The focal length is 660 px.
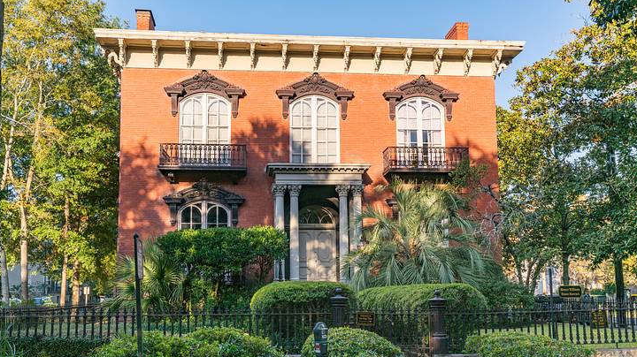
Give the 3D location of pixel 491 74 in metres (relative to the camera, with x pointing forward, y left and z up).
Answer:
(24.41, -6.37, 3.83)

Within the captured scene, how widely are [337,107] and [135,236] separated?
17360 mm

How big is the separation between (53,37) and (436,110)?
601 inches

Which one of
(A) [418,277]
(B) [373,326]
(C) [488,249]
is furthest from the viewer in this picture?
(C) [488,249]

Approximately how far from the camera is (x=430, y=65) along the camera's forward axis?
2431cm

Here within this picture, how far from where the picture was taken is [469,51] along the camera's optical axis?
938 inches

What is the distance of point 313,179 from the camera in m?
21.7

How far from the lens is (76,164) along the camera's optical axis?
26.9 m

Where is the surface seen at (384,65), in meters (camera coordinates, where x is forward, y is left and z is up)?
(24.14, -2.40, 4.11)

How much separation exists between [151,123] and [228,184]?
133 inches

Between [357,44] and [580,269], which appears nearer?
[357,44]

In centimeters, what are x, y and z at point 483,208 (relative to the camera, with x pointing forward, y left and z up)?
(2364, -589, -109)

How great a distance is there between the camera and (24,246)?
86.5 feet

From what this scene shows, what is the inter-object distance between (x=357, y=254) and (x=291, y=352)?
6.40m

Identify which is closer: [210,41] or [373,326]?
[373,326]

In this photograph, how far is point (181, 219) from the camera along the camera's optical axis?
22.6 meters

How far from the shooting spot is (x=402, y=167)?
22.6m

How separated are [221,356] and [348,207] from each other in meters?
14.3

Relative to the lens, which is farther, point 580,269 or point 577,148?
point 580,269

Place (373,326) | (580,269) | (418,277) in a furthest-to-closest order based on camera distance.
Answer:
(580,269)
(418,277)
(373,326)

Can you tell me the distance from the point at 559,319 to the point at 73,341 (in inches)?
424

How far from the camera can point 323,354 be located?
27.7ft

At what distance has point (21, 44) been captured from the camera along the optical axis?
2580 centimetres
